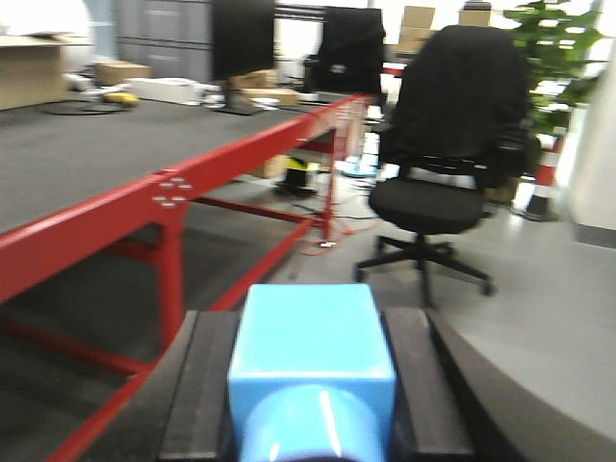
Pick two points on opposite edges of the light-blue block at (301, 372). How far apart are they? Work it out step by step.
Physical size: about 2.9 cm
Opposite edges: (229, 372), (394, 372)
Size in the image = 394 - 229 = 165 px
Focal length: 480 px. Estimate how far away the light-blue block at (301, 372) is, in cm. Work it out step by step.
Distance from the camera = focal length * physical size / size in the image = 480 * 2.9 / 165 = 8.4 cm
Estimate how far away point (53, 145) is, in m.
1.297
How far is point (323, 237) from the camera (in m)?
2.571
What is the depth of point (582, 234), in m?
2.875
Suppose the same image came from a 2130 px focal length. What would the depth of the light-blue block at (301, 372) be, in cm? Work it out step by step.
Distance from the camera = focal length * physical size / size in the image = 2130 * 2.9 / 165 = 37.4 cm
